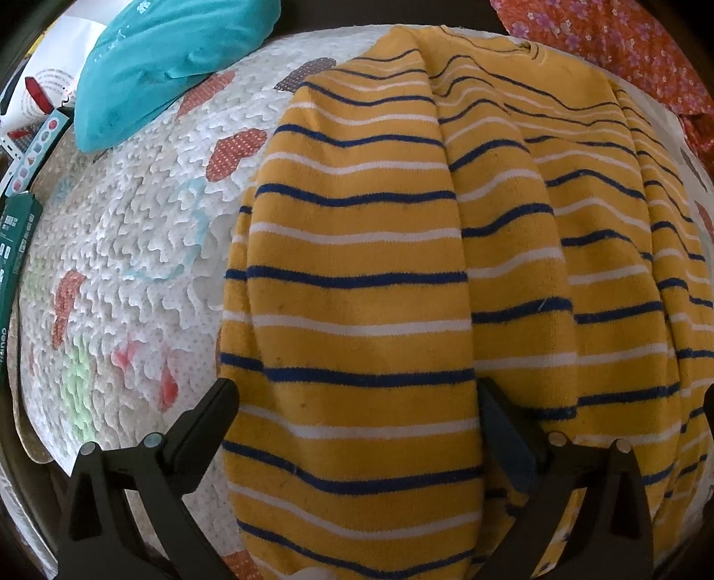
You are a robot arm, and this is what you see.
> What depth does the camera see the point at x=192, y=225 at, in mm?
I'd say 169 mm.
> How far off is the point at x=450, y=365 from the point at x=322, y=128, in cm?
The distance is about 13.8 cm.
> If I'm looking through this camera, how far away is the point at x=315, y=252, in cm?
It's 11.9 cm away.
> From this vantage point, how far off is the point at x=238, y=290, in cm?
Approximately 12.5 cm.
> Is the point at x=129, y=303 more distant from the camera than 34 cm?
Nope.
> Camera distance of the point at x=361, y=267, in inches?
4.6 in or so.
